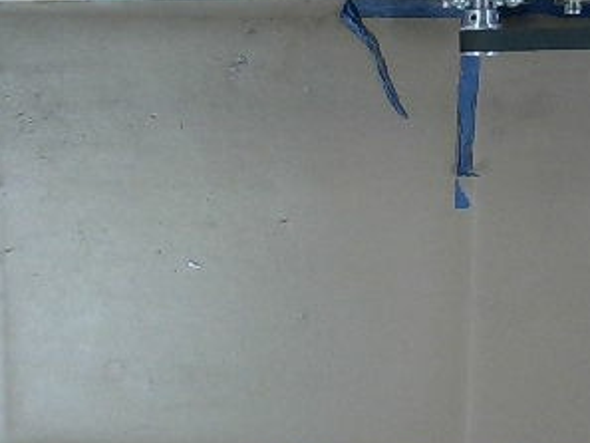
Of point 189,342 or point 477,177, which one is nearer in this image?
point 477,177

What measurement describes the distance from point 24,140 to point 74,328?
10.3 cm

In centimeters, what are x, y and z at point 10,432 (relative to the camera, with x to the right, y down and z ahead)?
(-15.3, 11.4, 52.0)

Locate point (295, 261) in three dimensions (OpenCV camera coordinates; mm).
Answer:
(0, 21, 486)

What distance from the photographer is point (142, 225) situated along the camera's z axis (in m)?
0.493

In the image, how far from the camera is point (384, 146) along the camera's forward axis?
471 millimetres

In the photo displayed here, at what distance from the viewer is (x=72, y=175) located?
49.3cm

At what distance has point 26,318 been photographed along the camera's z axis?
1.669 feet

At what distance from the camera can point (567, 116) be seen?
1.500 ft

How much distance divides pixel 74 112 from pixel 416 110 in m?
0.177

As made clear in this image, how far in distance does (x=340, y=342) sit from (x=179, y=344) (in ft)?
0.281

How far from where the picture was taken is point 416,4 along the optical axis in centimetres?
45.6

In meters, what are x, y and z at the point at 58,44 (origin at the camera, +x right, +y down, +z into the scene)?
(-0.121, -0.091, 0.483)

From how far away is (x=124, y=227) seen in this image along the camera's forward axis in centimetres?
49.5

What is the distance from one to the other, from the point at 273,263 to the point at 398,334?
0.248ft

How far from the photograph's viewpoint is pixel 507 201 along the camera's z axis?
0.468 metres

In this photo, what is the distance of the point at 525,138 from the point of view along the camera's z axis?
46.2 centimetres

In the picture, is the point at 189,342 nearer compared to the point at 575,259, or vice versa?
the point at 575,259

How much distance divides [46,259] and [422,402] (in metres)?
0.212

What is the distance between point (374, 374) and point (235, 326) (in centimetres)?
7.8
